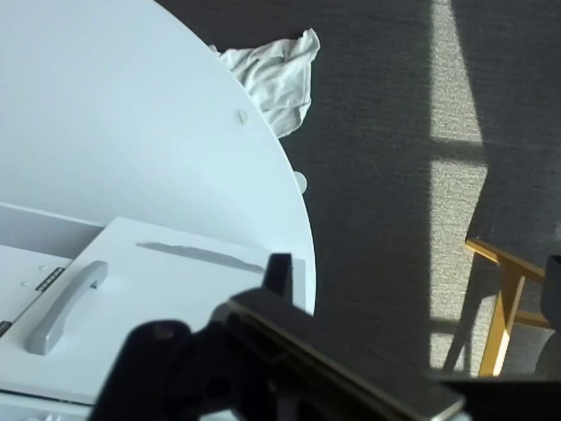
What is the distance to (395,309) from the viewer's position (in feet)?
6.444

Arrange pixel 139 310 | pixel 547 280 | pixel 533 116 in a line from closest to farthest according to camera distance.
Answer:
pixel 547 280 → pixel 139 310 → pixel 533 116

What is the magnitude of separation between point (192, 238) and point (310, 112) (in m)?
1.103

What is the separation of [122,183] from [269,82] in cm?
99.7

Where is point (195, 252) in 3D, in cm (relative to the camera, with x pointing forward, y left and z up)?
(60.6, 10.4, -5.2)

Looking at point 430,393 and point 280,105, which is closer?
point 430,393

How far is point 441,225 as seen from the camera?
1.789m

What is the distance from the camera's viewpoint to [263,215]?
0.685 m

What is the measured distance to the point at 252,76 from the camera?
1.569 metres

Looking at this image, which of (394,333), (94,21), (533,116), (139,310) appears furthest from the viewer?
(394,333)

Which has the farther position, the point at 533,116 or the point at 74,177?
the point at 533,116

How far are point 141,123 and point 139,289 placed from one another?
0.246 metres

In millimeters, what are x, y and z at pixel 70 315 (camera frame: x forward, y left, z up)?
(446, 186, -93)

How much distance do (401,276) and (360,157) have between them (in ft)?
1.780

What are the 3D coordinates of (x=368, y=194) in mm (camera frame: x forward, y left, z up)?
(1753, -332, 60)

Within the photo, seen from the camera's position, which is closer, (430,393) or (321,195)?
(430,393)

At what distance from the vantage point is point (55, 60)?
0.623m

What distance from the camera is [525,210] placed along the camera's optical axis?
5.738 feet

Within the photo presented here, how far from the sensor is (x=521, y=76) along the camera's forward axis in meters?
1.561

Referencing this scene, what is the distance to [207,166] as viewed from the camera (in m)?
0.669

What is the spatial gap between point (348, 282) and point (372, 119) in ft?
2.224

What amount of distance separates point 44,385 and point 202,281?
0.204 meters

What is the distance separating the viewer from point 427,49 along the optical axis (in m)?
1.546
